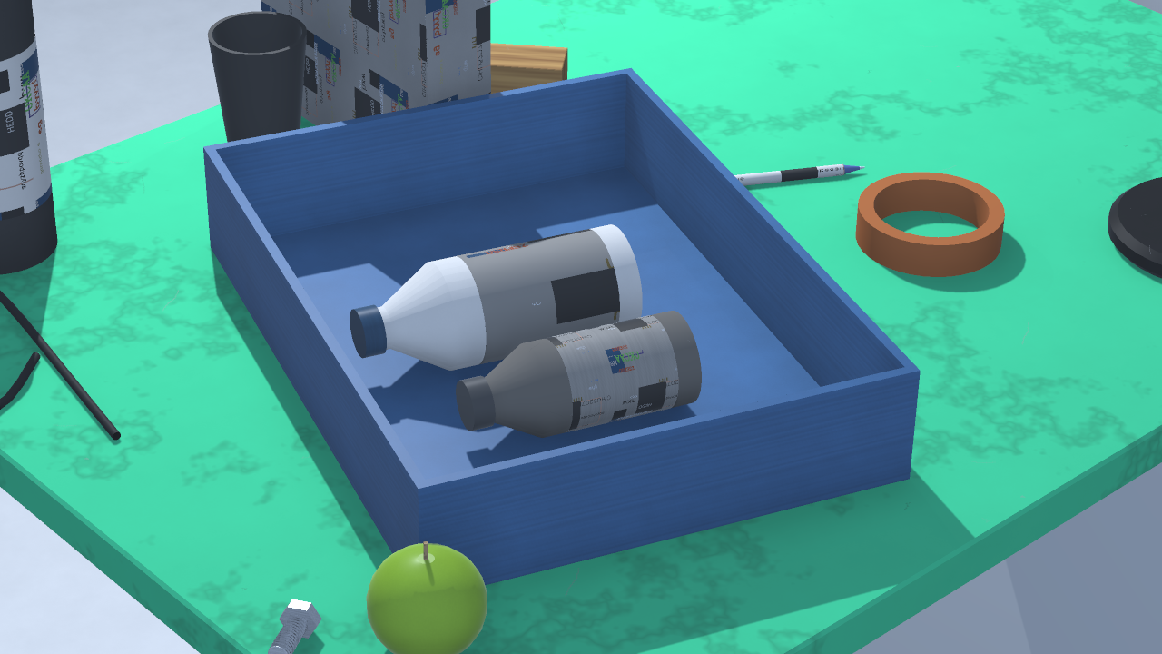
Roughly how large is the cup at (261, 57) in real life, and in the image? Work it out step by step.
True span ≈ 8.7 cm
Opposite edges: (253, 12), (275, 133)
Span in the image = √((275 − 253)² + (133 − 12)²) = 123 px
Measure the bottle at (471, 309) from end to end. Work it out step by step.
True span ≈ 17.8 cm
Opposite edges: (351, 335), (638, 274)
Span in the image = √((638 − 351)² + (335 − 274)²) = 293 px
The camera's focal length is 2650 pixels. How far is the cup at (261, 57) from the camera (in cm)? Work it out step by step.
Depth = focal length × true span / span in the image = 2650 × 8.7 / 123 = 187.4 cm
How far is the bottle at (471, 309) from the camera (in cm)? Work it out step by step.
Depth = focal length × true span / span in the image = 2650 × 17.8 / 293 = 161.0 cm
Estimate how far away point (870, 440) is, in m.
1.503
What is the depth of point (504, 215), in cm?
177.3
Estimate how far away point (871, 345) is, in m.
1.528
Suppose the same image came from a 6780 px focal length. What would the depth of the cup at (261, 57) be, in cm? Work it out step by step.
Depth = focal length × true span / span in the image = 6780 × 8.7 / 123 = 479.6 cm
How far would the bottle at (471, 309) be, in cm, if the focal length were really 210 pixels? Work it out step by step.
Depth = focal length × true span / span in the image = 210 × 17.8 / 293 = 12.8 cm
